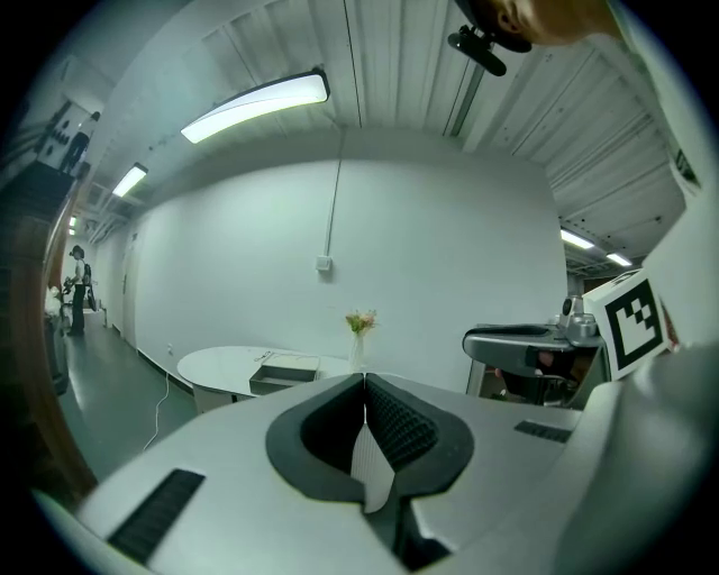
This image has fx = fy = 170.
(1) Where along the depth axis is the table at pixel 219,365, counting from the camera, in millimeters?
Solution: 636 mm.
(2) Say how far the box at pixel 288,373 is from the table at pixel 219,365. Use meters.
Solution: 0.374 m.
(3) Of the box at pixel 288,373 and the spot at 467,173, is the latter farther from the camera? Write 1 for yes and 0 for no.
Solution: 1
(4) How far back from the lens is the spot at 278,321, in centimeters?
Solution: 106.9 cm.
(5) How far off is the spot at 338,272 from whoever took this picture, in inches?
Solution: 41.4 in.
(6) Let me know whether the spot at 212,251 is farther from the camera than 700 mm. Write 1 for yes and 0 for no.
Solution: 1
